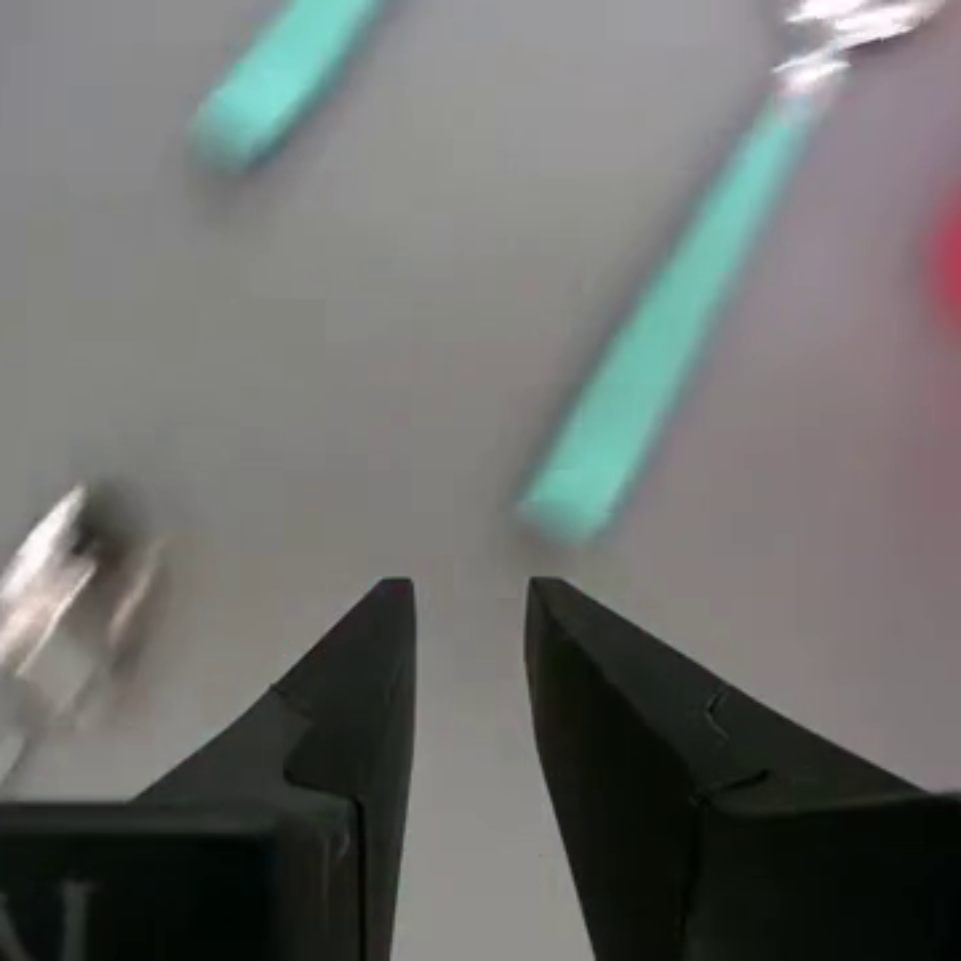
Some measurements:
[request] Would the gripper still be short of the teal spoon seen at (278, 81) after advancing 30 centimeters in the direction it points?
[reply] No.
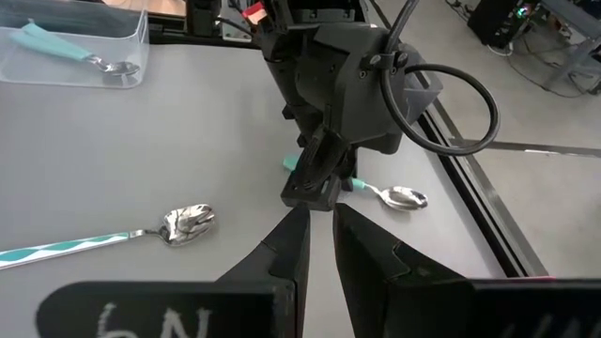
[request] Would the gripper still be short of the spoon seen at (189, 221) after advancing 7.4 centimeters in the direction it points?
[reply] Yes.
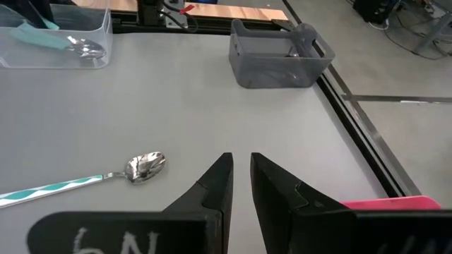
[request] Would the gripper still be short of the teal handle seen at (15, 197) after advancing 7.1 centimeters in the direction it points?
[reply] Yes.
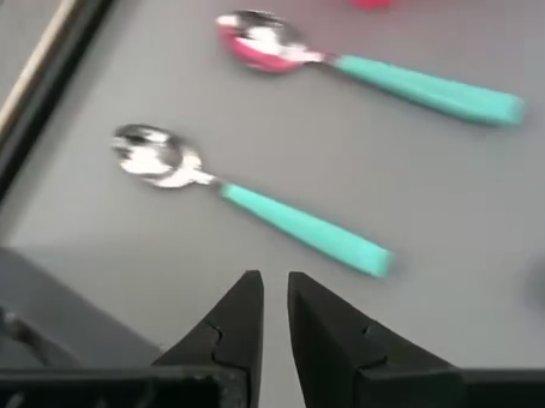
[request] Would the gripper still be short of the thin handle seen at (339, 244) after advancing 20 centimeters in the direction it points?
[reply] No.
